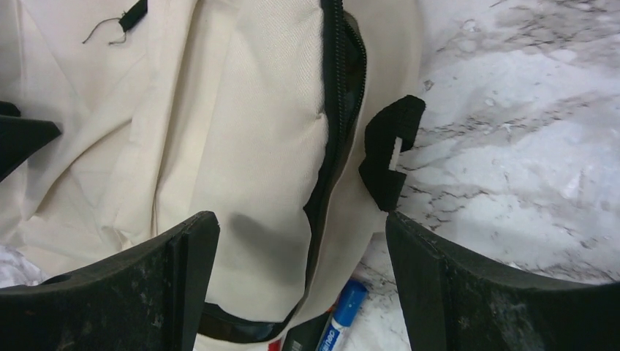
[INFO] depth at the spot at (518, 190): 202 mm
[INFO] estimated depth of the spot at (69, 31): 252 mm
[INFO] depth margin the spot at (376, 306) over the spot at (448, 312): 158 mm
[INFO] the spot at (137, 167) minus the spot at (546, 140) depth: 37 mm
[INFO] range to the spot at (159, 108): 225 mm
[INFO] the spot at (159, 108) to the spot at (518, 190) straight line: 249 mm
